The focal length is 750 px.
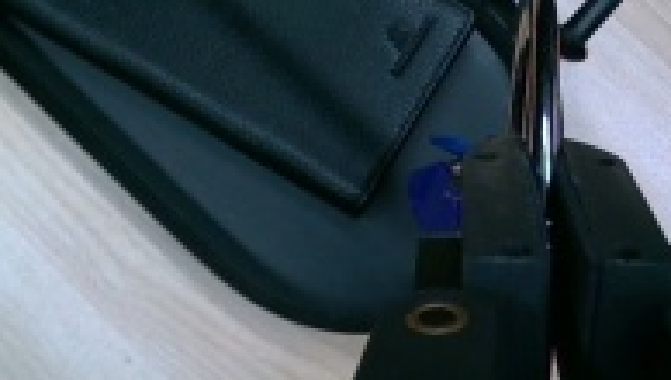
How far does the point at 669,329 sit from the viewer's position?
0.069 meters

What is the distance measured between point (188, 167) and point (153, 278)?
4.6 centimetres

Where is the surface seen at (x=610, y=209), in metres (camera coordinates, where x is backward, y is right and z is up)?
(-0.086, 0.033, -0.002)

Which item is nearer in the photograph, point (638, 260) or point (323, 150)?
point (638, 260)

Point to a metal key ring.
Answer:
[537,70]

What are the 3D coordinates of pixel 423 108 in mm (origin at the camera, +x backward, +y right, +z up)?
(-311, 37, 34)

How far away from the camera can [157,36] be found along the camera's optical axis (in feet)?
1.006

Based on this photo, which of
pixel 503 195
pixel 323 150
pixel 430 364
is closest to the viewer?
pixel 430 364

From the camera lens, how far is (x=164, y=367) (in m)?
0.316

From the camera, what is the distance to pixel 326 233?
0.313 meters

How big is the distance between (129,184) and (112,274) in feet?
0.118

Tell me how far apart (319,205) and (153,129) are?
0.239 feet

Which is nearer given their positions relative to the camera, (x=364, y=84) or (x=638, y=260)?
(x=638, y=260)

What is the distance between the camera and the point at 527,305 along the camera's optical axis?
3.09 inches

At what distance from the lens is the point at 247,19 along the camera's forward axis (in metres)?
0.310

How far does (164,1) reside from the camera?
31.0 centimetres

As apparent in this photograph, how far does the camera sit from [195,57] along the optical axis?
1.007 feet

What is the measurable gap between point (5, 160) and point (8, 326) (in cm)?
6.5
